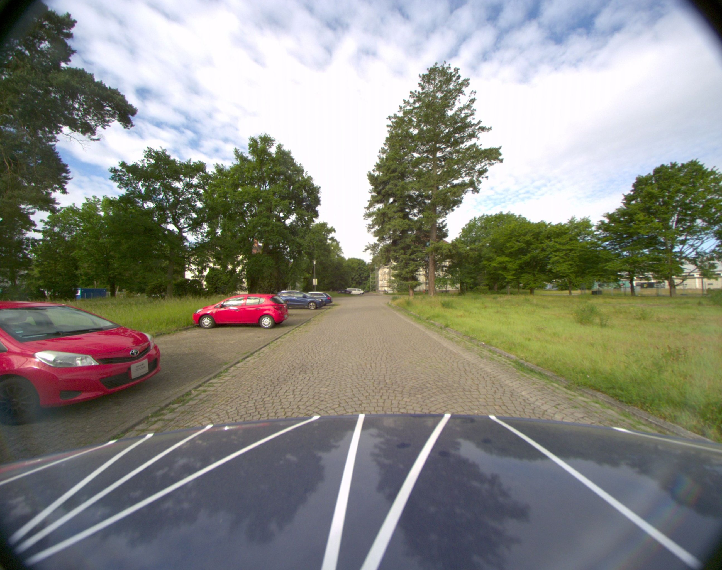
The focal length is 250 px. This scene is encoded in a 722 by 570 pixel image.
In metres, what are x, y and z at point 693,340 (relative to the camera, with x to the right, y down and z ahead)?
(9.47, 1.51, 7.25)

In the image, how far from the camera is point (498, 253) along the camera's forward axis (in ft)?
136

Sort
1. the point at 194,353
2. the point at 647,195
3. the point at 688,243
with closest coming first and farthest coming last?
the point at 194,353
the point at 647,195
the point at 688,243

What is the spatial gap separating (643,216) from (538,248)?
12647 mm

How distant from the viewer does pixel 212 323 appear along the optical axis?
1060 centimetres

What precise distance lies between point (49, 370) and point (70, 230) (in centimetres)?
5342

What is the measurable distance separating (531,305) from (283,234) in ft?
106

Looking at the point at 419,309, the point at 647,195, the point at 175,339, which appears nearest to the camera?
the point at 175,339

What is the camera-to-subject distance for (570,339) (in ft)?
24.5

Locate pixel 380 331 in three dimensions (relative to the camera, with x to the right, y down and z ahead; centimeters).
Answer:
(72, 170, 994)

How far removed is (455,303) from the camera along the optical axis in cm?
1993

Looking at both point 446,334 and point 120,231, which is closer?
point 446,334

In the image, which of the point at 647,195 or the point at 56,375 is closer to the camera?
the point at 56,375

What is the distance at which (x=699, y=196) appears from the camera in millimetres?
18513

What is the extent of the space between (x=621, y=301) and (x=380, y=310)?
19.8 meters

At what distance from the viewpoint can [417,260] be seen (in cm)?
3282

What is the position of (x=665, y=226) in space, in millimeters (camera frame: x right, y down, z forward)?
(24894, -5012, 20840)

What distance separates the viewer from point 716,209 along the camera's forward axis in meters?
18.6

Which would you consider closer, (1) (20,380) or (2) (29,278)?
(1) (20,380)

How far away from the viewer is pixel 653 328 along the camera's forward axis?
9.21 meters

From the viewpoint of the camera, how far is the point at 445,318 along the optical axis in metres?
11.8

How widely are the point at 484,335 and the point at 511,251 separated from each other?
3306cm

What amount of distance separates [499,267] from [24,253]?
2656 inches
